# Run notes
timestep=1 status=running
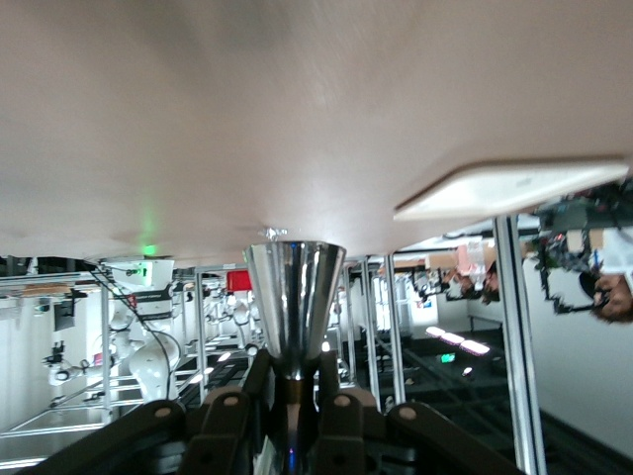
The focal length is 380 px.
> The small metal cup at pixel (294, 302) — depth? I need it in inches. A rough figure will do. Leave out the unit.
6
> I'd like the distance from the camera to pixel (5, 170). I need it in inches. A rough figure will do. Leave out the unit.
13
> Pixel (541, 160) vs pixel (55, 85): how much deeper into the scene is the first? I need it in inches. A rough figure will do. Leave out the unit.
9
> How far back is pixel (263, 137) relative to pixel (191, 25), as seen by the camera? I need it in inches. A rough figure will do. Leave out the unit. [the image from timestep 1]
5
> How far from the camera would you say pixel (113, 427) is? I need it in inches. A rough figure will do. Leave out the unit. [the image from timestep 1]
4
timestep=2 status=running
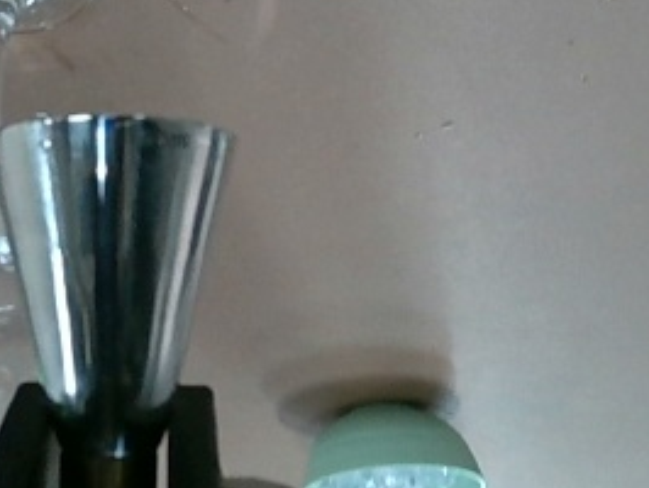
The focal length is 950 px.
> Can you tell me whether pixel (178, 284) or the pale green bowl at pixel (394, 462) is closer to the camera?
pixel (178, 284)
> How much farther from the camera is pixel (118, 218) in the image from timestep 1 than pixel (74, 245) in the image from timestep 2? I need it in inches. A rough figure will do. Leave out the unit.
18
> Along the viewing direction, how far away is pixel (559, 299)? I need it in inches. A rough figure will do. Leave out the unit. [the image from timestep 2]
24
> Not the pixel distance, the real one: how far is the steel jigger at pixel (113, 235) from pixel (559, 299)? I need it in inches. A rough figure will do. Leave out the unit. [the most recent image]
20
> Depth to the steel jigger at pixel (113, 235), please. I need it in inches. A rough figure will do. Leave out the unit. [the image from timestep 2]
5
